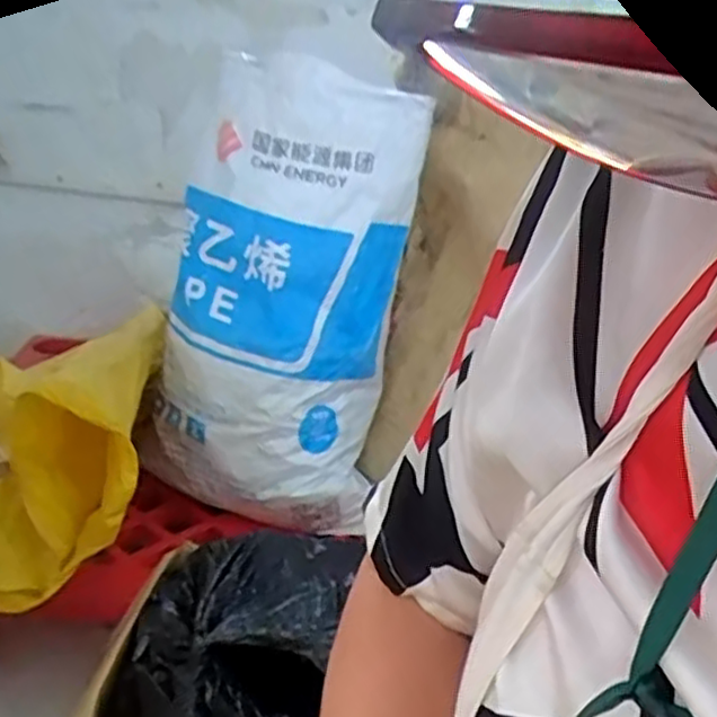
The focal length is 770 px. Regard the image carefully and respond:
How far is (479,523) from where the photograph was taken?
318 mm

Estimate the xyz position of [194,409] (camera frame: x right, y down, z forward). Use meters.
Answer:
(-0.257, 0.080, 1.198)

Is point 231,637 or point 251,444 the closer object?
point 231,637

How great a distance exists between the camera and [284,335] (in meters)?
1.152

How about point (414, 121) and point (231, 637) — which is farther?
point (414, 121)

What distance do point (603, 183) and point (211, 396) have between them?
3.233 feet

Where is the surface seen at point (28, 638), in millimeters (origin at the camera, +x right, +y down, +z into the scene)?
(-452, 384, 1049)

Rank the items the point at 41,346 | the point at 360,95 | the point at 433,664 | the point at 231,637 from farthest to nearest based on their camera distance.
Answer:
1. the point at 41,346
2. the point at 360,95
3. the point at 231,637
4. the point at 433,664

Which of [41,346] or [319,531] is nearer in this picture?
[319,531]

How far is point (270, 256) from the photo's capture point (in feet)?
3.698

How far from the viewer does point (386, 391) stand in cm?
130.8

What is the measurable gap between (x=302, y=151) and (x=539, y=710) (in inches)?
39.00

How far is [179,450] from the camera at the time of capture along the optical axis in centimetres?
123.6

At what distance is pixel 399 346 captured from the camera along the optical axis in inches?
51.80

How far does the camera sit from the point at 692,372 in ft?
0.709

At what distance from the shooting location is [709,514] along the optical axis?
0.198m

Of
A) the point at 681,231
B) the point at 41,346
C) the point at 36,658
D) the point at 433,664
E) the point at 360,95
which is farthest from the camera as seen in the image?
the point at 41,346

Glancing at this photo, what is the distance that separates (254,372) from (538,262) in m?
0.931

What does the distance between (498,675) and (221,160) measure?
3.305 ft

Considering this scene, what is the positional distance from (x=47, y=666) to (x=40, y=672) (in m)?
0.013

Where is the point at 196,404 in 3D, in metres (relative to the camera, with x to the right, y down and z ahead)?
(-0.250, 0.071, 1.185)

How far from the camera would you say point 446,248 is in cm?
128.6

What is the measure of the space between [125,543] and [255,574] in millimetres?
493
